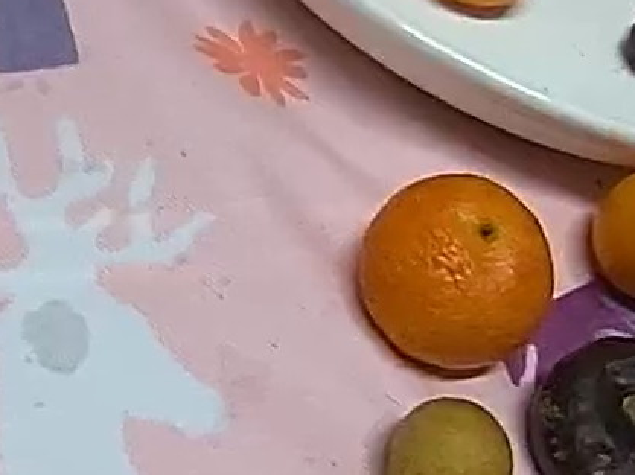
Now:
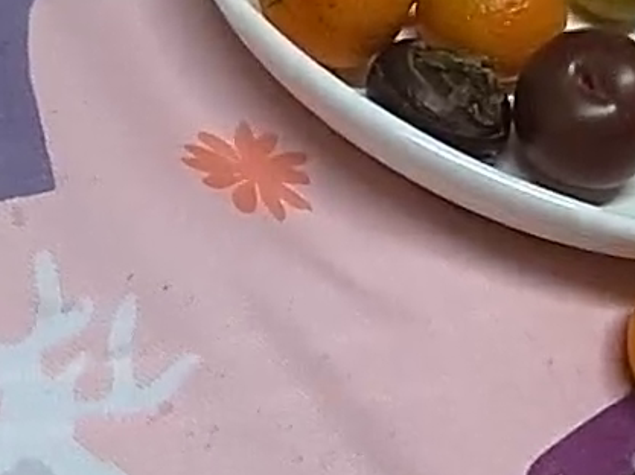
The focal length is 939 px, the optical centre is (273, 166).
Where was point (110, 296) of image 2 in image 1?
[130, 159]
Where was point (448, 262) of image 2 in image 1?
[432, 153]
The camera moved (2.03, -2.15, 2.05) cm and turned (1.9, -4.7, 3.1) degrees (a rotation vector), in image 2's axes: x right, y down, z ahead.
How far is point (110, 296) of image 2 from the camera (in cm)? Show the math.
Match in image 1: (130, 159)
Lens distortion: small
Corrected for the turn = (130, 159) rotated by (-1.9, 4.7, -3.1) degrees = (209, 196)
Parallax in y = 196 − 296 = -100 px
Pixels from centre = 196 − 166 = 30 px
Depth = (focal length × move down − pixels from centre × move ahead) ÷ parallax = (939 × (-2.15) − 30 × 2.05) ÷ (-100) = (-2018.85 − 61.5) ÷ (-100) = -2080.35 ÷ (-100) = 20.8 cm
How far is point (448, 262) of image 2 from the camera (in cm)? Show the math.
Match in image 1: (432, 153)
Lens distortion: small
Corrected for the turn = (432, 153) rotated by (-1.9, 4.7, -3.1) degrees = (512, 173)
Parallax in y = 173 − 262 = -89 px
Pixels from centre = 173 − 166 = 7 px
Depth = (focal length × move down − pixels from centre × move ahead) ÷ parallax = (939 × (-2.15) − 7 × 2.05) ÷ (-89) = (-2018.85 − 14.35) ÷ (-89) = -2033.2 ÷ (-89) = 22.8 cm
